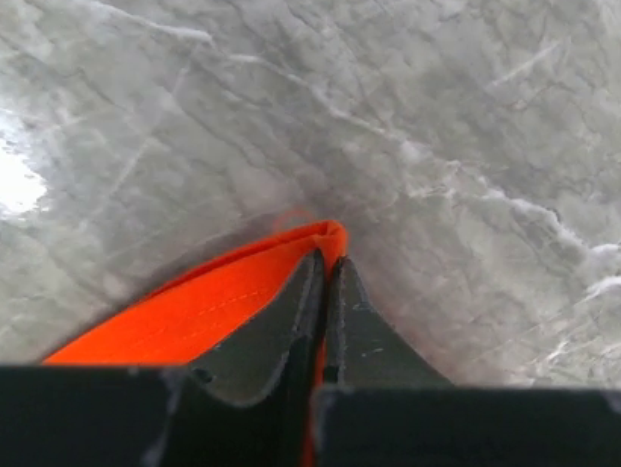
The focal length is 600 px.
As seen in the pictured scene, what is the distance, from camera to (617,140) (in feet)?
0.662

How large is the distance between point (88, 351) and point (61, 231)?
38 mm

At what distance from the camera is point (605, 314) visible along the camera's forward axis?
228 millimetres

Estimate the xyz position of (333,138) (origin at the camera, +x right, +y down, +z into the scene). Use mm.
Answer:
(8, -30, 184)

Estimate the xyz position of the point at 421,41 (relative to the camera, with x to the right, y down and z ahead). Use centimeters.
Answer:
(3.4, -5.9, 17.8)

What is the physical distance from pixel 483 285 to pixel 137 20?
0.472 ft

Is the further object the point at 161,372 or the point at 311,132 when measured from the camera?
the point at 311,132

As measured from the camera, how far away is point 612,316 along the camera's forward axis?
0.229 meters

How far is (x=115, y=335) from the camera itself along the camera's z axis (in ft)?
0.618

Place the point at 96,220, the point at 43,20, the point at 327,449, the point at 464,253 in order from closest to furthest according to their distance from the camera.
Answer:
the point at 327,449 < the point at 43,20 < the point at 96,220 < the point at 464,253

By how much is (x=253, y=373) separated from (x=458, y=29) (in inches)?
5.49

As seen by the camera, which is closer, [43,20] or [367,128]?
[43,20]

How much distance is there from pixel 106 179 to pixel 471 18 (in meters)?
0.121

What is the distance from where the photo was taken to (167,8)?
0.163 meters

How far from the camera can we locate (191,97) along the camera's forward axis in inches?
6.79

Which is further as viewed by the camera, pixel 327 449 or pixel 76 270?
pixel 76 270

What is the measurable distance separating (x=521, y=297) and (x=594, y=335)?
0.040 metres

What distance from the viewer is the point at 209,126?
0.176 meters

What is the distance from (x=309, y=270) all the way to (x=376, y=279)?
0.251ft

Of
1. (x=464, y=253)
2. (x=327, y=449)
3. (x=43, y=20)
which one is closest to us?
(x=327, y=449)

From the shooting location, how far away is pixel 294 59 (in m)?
0.173

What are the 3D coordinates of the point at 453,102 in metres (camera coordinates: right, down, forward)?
(0.046, -0.042, 0.186)

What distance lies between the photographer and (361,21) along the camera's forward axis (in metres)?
0.173
